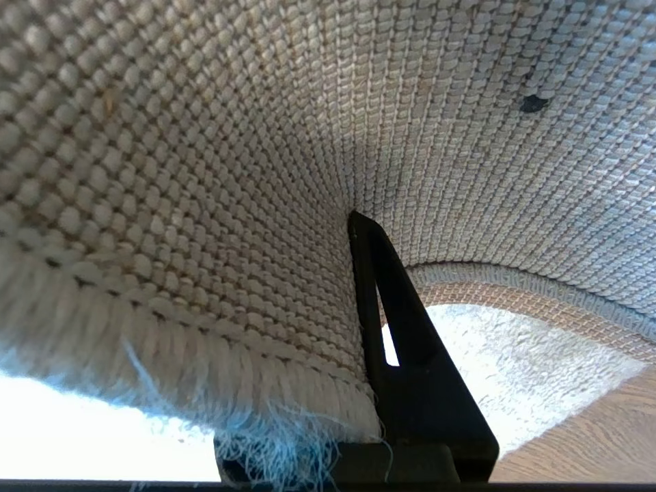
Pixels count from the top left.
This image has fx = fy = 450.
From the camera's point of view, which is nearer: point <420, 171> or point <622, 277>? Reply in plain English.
Of point <420, 171> and point <622, 277>, the one in front from the camera's view is point <420, 171>.
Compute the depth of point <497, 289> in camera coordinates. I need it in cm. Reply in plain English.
Measured from the camera, point <497, 289> is 17.0 centimeters away.
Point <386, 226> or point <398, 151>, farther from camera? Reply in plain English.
As for point <386, 226> and point <398, 151>, the farther away is point <386, 226>.
